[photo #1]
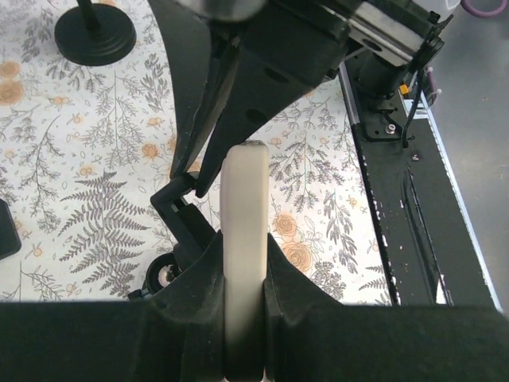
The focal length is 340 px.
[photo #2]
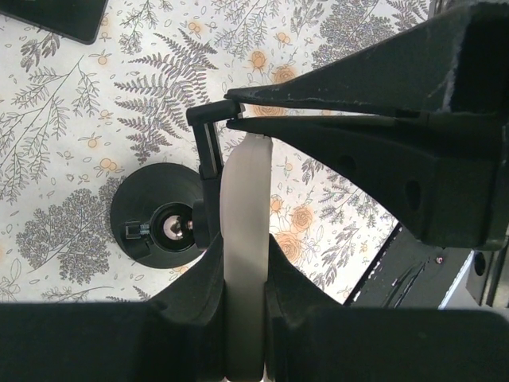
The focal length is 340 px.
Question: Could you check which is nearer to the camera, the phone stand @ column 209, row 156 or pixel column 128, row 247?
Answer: The phone stand @ column 209, row 156.

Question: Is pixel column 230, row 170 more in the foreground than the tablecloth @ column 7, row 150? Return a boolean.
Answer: True

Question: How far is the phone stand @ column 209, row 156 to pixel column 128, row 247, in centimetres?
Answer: 22.1 centimeters.

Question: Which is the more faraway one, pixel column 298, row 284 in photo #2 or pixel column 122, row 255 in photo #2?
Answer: Pixel column 122, row 255 in photo #2.

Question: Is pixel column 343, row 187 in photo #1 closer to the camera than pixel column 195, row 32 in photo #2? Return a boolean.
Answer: False

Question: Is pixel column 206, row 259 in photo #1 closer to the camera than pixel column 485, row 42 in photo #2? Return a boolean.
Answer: False

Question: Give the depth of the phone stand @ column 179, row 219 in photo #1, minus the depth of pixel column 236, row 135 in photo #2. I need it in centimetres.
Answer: -22.5 centimeters.

